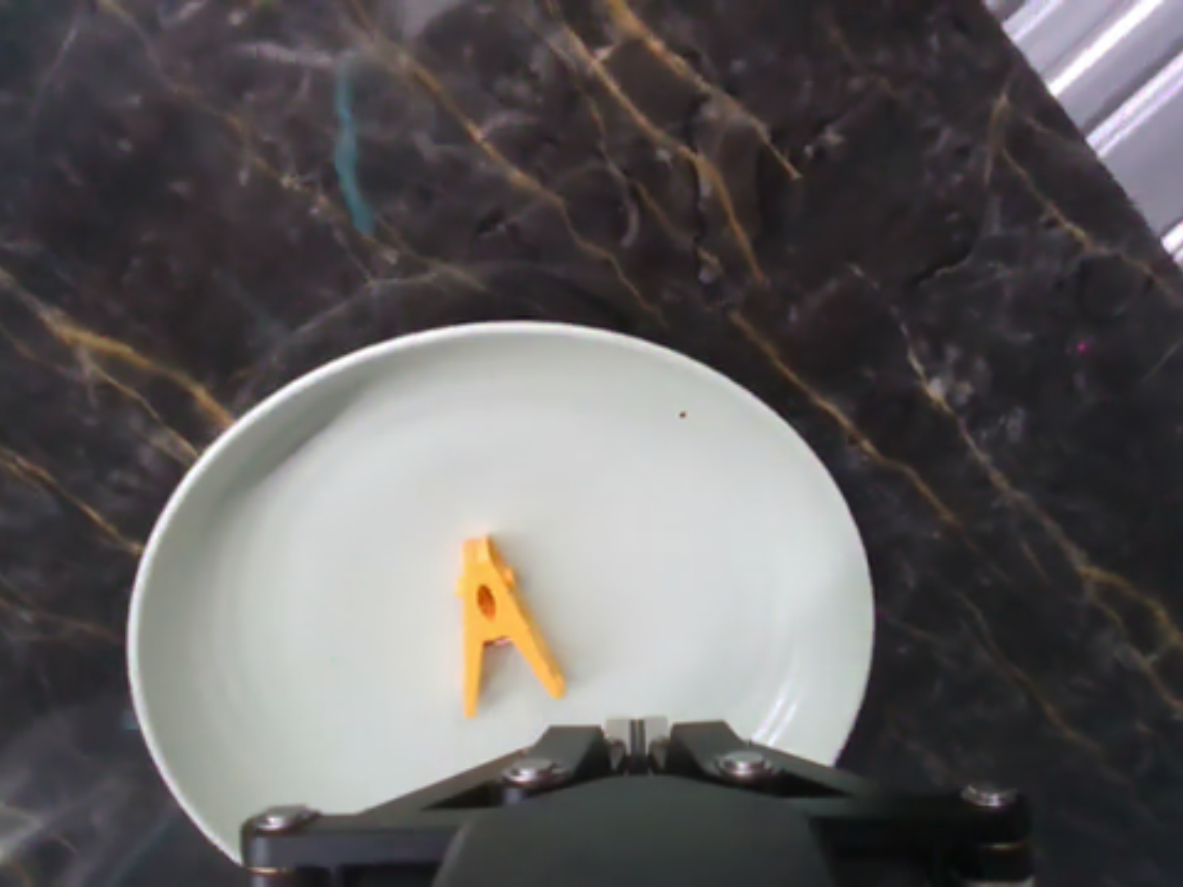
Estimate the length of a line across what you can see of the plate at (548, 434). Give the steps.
Real span ≈ 18.6 cm
Edges: (129, 626), (847, 511)
Span in the image = √((847 − 129)² + (626 − 511)²) = 727 px
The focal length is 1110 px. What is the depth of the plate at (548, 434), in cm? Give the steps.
Distance = focal length × real span ÷ span in the image = 1110 × 18.6 ÷ 727 = 28.4 cm
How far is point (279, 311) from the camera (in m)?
0.285
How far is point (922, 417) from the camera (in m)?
0.321
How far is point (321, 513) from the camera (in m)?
0.303
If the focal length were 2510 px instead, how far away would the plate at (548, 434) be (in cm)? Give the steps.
Distance = focal length × real span ÷ span in the image = 2510 × 18.6 ÷ 727 = 64.2 cm
